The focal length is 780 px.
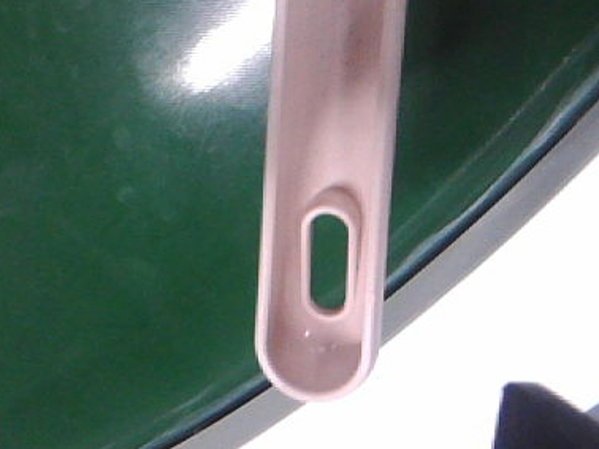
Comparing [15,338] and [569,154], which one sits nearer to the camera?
[569,154]

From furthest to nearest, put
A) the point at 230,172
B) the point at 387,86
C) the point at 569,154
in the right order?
the point at 230,172 → the point at 569,154 → the point at 387,86

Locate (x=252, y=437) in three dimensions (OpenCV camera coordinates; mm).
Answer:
(-18, 80, 291)

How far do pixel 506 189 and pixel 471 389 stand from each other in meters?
0.066

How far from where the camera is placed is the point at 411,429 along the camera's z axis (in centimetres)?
26.9

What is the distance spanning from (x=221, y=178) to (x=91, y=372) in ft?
0.409

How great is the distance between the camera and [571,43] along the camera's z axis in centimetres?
23.6

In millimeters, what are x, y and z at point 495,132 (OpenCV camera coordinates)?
(61, -29, 254)

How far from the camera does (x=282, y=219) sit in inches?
7.57

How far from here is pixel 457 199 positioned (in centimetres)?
26.8

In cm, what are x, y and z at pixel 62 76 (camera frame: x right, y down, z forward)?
(-8.6, -5.4, 28.1)

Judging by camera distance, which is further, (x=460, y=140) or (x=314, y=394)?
(x=460, y=140)

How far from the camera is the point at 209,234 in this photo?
0.299 metres

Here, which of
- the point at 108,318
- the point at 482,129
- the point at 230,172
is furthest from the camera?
the point at 108,318

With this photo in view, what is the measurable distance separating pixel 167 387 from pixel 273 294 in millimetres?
165

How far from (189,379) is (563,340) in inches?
6.46

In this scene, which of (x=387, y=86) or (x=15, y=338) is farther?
(x=15, y=338)

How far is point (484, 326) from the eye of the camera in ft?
0.790

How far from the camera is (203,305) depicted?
315 millimetres

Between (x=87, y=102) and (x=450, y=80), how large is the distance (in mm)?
129

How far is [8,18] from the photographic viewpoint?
0.903 feet

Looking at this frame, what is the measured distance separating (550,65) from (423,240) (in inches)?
2.80

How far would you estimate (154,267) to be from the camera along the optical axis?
31.3 cm
